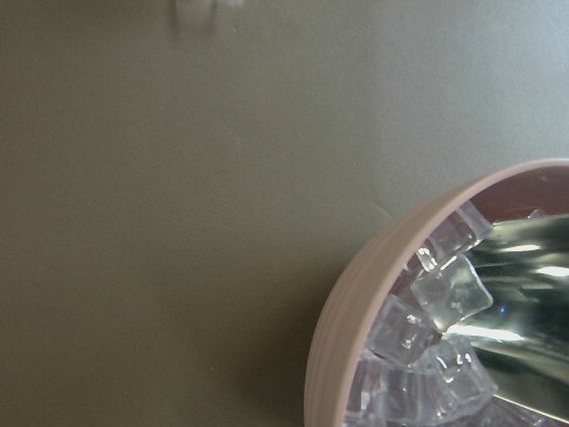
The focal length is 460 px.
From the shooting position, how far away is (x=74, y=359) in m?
0.210

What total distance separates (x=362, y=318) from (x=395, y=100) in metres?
0.155

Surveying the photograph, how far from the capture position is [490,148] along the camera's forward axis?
0.903 feet

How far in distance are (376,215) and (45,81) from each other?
0.565 feet

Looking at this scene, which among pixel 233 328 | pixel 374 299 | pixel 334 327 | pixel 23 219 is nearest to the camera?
pixel 374 299

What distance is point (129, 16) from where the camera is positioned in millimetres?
218

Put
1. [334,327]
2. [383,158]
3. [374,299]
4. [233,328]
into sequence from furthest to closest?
[383,158]
[233,328]
[334,327]
[374,299]

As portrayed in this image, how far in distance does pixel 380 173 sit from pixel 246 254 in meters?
0.086

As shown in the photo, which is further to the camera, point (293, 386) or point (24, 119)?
point (293, 386)

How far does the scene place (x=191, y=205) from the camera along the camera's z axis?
22.6 cm

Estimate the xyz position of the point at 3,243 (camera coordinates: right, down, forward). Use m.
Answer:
(-0.120, 0.013, 0.203)

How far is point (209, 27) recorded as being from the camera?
22.9 cm

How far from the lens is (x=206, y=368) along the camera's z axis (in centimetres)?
22.7

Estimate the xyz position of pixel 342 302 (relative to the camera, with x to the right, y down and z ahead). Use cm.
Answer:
(2.1, 3.3, 17.1)

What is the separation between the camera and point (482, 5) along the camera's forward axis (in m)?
0.277

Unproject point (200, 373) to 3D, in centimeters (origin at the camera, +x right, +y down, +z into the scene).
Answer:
(-4.0, 7.7, 22.6)

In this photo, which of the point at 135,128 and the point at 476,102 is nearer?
the point at 135,128

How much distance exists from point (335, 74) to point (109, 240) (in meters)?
0.141

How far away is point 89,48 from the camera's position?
0.213 metres

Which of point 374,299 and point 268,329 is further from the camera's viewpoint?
point 268,329

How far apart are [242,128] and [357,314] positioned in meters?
0.123

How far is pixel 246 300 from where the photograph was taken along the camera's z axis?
0.764 feet
